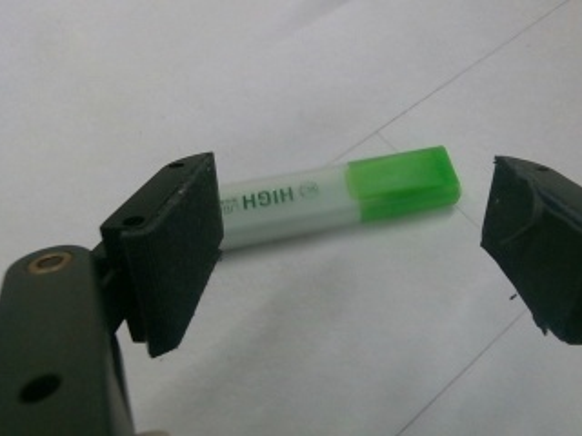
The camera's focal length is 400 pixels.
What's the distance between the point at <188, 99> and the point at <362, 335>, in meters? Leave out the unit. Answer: 0.137
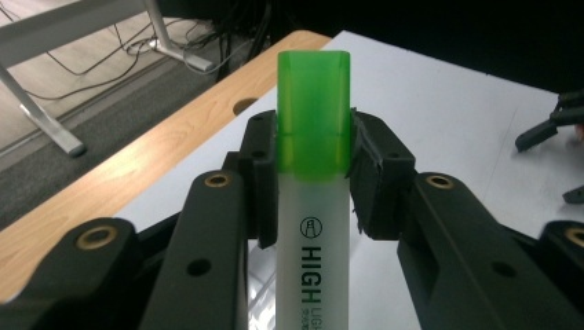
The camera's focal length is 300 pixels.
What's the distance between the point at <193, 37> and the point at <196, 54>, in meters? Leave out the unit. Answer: 0.188
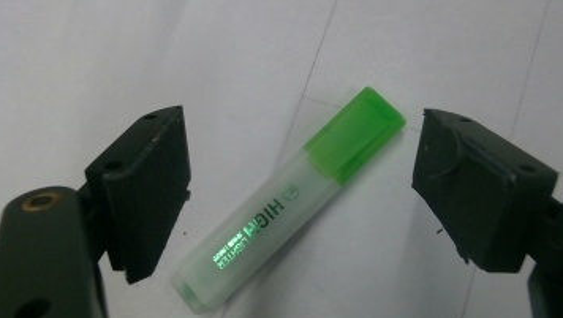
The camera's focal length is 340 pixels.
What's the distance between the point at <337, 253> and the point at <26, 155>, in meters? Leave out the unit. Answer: 0.171
